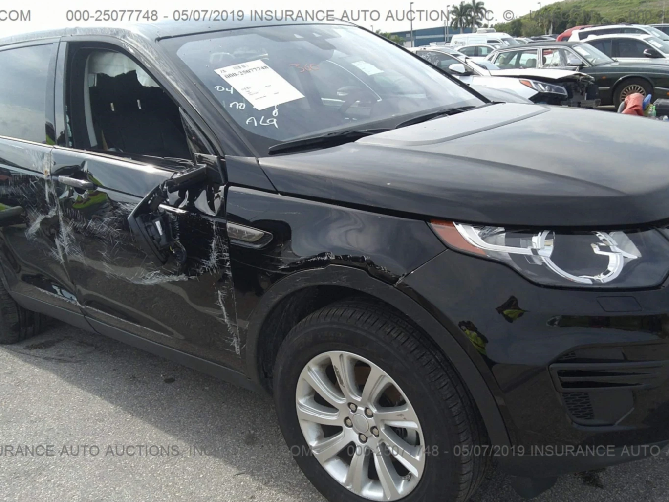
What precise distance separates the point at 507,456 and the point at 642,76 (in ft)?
41.9

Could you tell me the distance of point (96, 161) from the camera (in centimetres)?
311

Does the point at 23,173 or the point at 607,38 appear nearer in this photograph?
the point at 23,173

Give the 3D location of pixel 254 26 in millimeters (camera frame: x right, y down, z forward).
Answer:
(-378, -1058, 3297)

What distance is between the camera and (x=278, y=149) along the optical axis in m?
2.60

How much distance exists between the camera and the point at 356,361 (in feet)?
7.63

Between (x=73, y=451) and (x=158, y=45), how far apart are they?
187cm

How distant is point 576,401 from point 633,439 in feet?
0.72

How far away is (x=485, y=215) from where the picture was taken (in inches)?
80.5

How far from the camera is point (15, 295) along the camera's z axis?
4.03m

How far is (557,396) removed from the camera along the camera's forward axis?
1965 millimetres

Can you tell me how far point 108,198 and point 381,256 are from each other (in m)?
1.45

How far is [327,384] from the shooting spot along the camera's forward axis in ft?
7.97

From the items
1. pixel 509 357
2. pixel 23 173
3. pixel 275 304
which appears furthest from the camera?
pixel 23 173

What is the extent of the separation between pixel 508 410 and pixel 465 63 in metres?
12.1

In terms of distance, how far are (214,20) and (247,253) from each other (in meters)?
1.35

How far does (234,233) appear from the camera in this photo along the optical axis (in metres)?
2.56

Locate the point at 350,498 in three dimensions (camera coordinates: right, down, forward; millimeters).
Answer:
(56, 892, 2462)

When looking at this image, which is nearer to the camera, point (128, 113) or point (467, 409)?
point (467, 409)

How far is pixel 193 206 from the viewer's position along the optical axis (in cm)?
268

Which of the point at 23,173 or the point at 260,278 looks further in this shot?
the point at 23,173

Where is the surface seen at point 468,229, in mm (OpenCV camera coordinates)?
(399, -65, 2062)

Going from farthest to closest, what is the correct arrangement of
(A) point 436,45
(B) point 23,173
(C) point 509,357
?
(A) point 436,45 → (B) point 23,173 → (C) point 509,357
